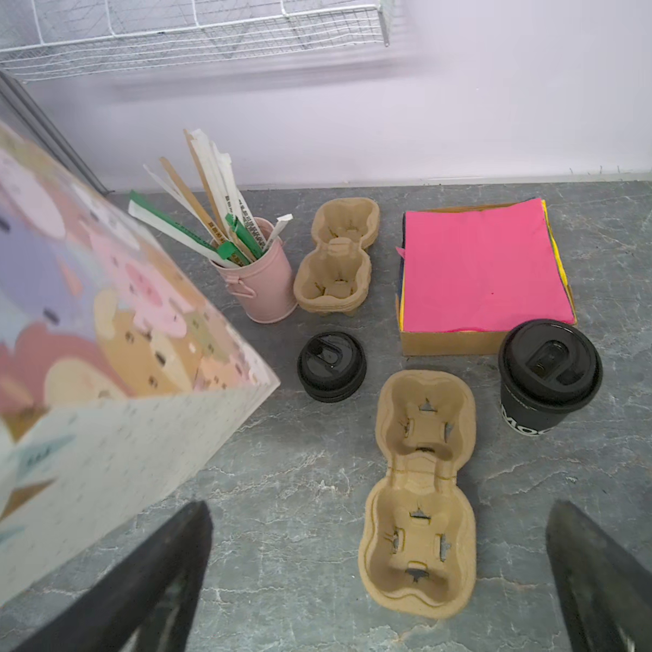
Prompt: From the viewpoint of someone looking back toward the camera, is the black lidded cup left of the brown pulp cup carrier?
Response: Yes.

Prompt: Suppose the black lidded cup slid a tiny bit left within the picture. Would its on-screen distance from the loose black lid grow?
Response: No.

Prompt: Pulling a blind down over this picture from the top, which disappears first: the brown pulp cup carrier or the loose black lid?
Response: The loose black lid.

